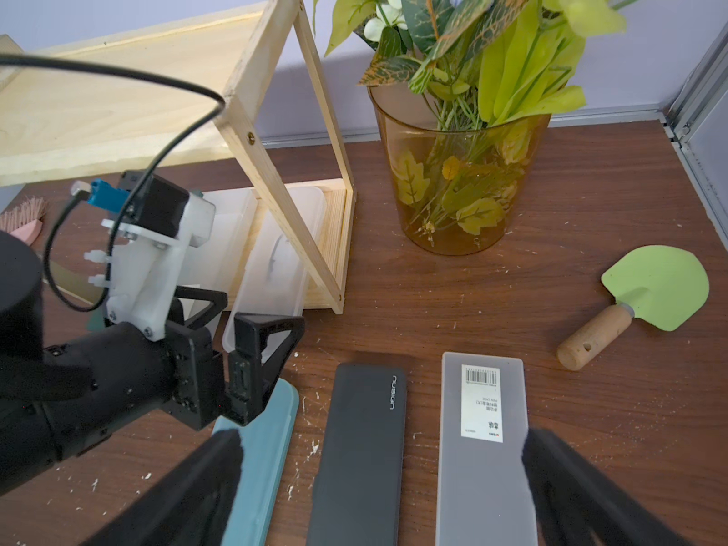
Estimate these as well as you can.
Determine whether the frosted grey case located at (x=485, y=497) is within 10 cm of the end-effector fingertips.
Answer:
No
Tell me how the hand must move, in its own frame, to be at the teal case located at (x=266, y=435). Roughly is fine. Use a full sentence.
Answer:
Using the gripper's own axes, the move from the fingertips to the teal case located at (x=266, y=435) is 10 cm to the left, 17 cm down and 13 cm forward.
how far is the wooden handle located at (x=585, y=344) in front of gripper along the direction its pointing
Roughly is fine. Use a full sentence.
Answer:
In the pointing direction, the distance still to close between the jaws and the wooden handle located at (x=585, y=344) is 15 cm.
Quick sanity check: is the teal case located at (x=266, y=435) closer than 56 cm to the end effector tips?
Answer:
Yes
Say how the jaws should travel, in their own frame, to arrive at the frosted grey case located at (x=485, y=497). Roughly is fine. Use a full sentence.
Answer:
Measured from the fingertips in gripper coordinates, the frosted grey case located at (x=485, y=497) lies 9 cm to the right, 16 cm down and 8 cm forward.
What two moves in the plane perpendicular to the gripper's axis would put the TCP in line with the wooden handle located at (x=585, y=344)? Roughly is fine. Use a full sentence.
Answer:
The sideways and vertical offset from the gripper's axis to the wooden handle located at (x=585, y=344) is 19 cm to the right and 8 cm down.
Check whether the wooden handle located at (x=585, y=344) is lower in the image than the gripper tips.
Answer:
No.
